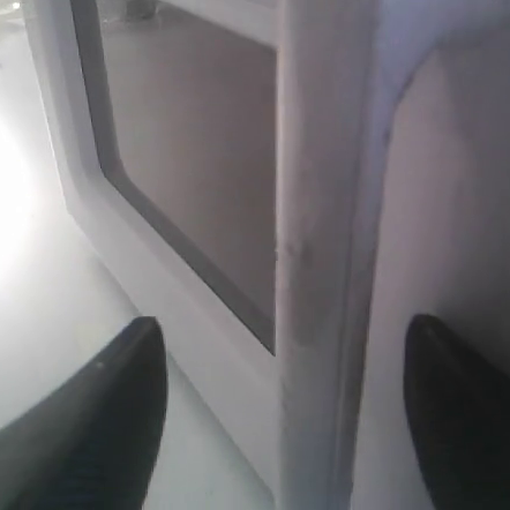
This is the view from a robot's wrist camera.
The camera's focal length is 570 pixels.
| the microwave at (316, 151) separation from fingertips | 55 millimetres. |
